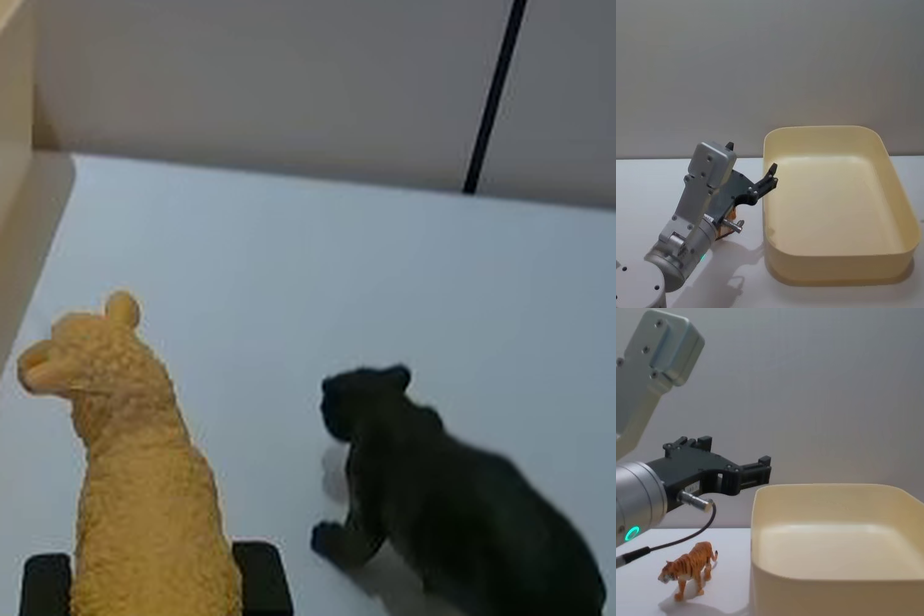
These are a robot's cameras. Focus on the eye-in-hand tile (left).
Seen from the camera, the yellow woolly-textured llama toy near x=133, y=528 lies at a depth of 6.2 inches.
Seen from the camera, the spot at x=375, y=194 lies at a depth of 15.4 inches.
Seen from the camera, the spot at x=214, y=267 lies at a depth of 13.2 inches.
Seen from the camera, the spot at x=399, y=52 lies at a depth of 14.9 inches.
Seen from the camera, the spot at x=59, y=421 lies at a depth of 10.4 inches.
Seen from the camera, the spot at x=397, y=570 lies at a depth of 9.6 inches.
